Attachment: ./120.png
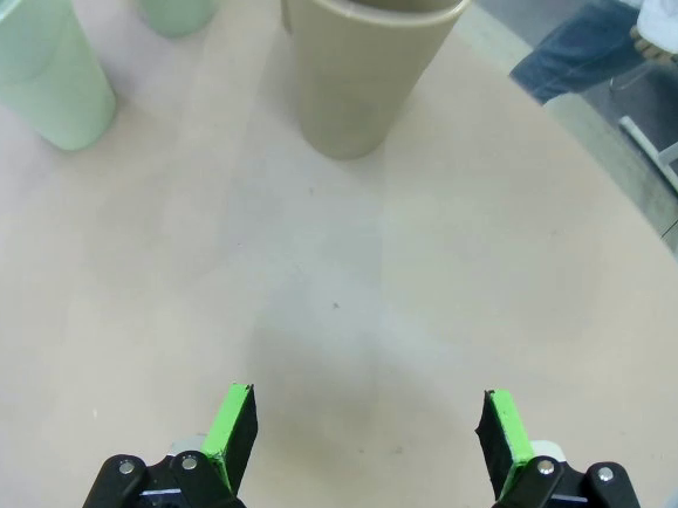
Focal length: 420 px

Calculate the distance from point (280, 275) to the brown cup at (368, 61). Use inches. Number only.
6.3
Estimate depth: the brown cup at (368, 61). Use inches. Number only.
7.0
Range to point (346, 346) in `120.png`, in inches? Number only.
11.2
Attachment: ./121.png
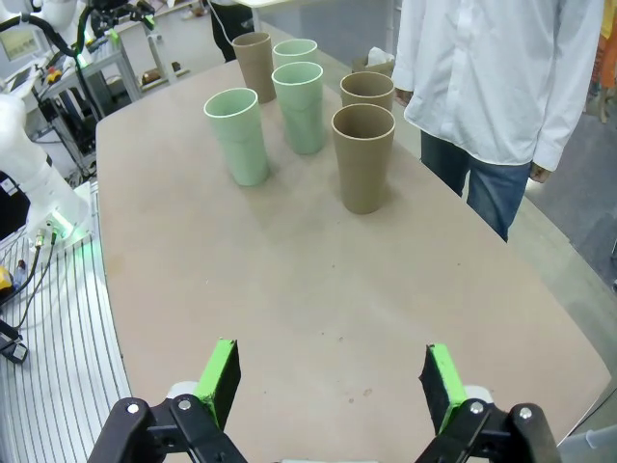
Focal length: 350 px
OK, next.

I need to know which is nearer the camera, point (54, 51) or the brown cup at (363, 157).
brown cup at (363, 157)
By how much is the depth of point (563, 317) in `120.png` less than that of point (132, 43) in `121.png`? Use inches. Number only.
122.6
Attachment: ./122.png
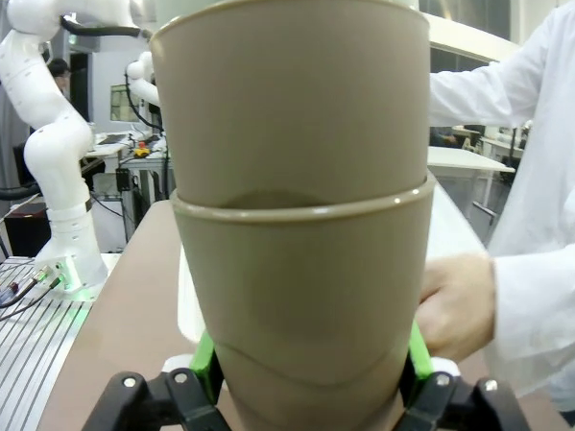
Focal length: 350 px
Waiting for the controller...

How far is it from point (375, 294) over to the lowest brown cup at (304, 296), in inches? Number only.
0.7
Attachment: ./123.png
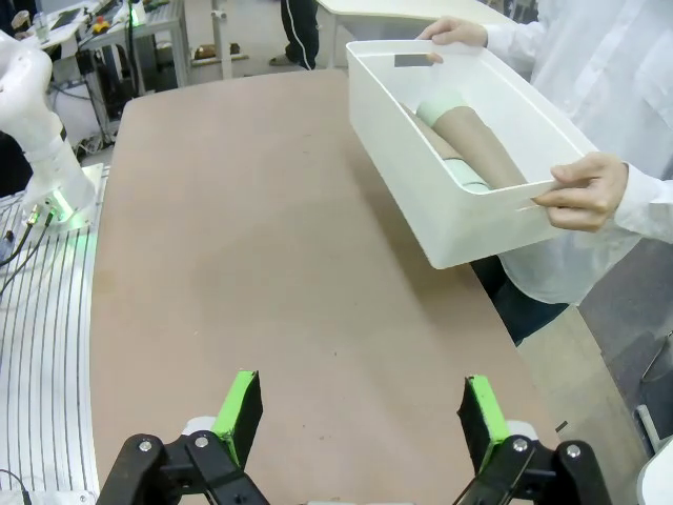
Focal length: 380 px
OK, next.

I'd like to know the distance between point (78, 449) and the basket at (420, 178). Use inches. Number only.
27.1
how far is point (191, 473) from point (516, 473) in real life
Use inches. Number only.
3.4
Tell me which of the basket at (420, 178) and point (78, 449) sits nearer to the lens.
basket at (420, 178)
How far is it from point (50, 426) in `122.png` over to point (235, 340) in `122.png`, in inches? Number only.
14.3
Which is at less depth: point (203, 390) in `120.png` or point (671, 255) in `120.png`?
point (203, 390) in `120.png`
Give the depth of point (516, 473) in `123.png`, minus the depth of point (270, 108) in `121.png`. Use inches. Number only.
-27.4
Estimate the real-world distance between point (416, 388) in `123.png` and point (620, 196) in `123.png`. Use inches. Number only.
13.5
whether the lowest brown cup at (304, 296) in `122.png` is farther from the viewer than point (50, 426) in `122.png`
No.
